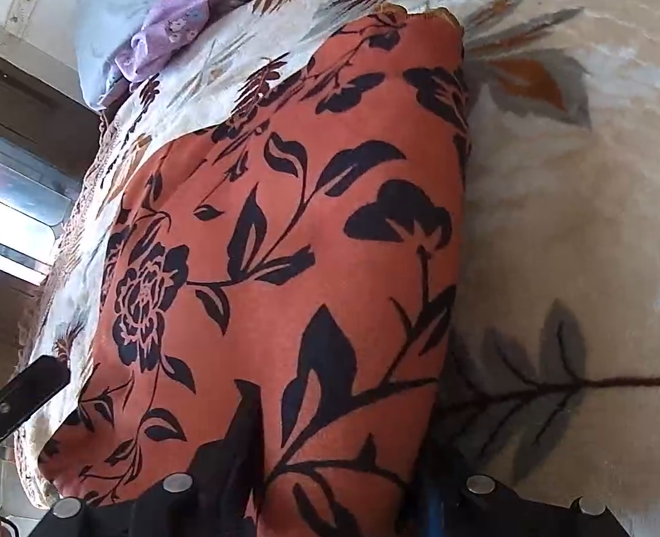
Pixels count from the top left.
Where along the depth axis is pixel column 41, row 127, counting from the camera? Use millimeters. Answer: 867 mm.
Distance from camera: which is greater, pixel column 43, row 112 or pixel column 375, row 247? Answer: Pixel column 43, row 112.
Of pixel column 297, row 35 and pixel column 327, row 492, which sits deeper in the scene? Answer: Pixel column 297, row 35.
